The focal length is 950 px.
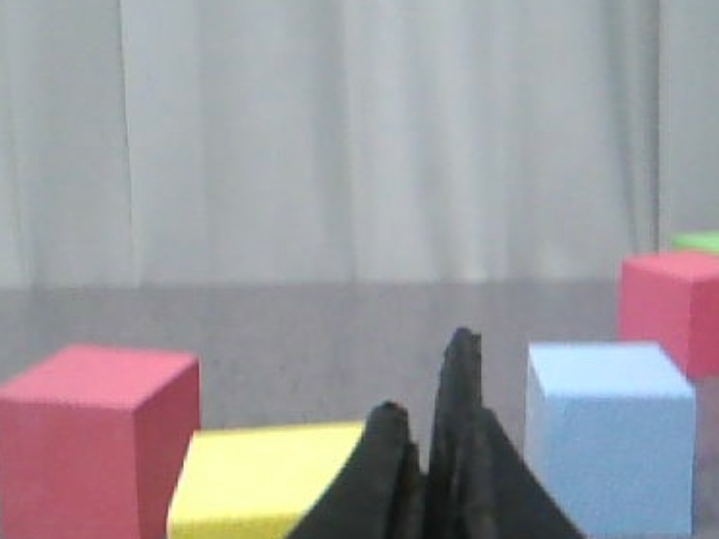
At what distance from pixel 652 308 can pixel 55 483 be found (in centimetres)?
35.1

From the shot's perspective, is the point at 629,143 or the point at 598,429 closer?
the point at 598,429

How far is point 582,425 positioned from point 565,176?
43.3 cm

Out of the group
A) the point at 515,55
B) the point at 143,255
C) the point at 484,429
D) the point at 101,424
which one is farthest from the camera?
the point at 143,255

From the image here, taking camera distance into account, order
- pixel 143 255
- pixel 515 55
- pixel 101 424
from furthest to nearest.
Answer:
pixel 143 255 → pixel 515 55 → pixel 101 424

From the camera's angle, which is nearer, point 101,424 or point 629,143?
point 101,424

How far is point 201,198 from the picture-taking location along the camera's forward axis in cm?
78.8

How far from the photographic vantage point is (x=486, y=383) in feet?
1.818

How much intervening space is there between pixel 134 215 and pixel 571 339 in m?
0.374

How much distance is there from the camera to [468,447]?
98 mm

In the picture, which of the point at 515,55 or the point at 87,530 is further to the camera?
the point at 515,55

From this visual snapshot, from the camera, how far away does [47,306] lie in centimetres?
75.5

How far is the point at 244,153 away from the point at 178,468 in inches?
16.38

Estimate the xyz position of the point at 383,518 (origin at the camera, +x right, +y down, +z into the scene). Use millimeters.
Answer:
(2, 22, 85)

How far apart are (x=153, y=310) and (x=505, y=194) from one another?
11.48 inches

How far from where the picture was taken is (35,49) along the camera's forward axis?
76.9 centimetres

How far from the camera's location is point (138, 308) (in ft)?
2.431

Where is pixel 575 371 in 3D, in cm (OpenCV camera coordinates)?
(8.9, 4.2, 38.8)

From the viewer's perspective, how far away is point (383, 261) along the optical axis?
2.608 ft

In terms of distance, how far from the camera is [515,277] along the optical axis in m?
0.790

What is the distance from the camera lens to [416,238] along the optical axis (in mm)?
790

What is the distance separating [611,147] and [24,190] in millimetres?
475

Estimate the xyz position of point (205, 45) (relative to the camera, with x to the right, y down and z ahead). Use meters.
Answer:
(-0.120, -0.176, 0.762)
